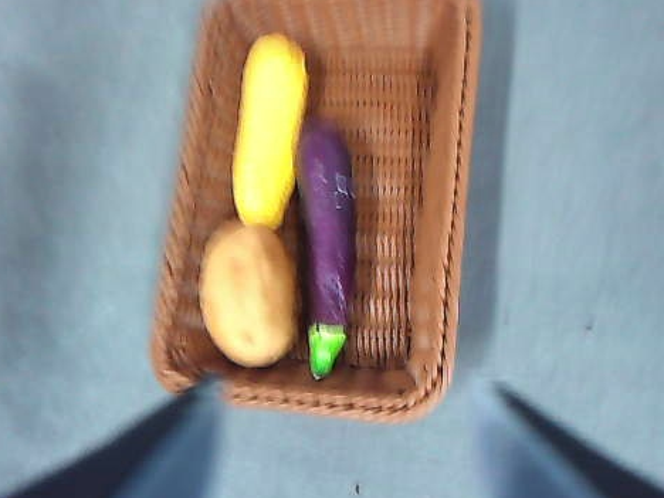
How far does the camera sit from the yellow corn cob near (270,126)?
446 mm.

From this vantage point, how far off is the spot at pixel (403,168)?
464 mm.

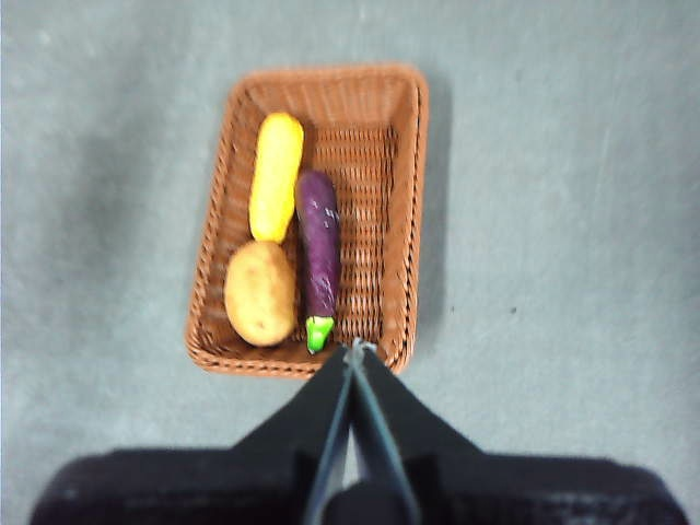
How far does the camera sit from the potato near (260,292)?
416 mm.

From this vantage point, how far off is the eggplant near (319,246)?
434 mm.

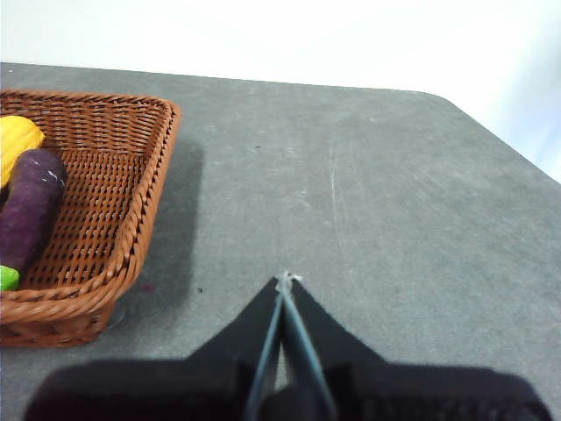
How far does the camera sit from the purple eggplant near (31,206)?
263 mm.

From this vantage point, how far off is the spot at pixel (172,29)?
652 mm.

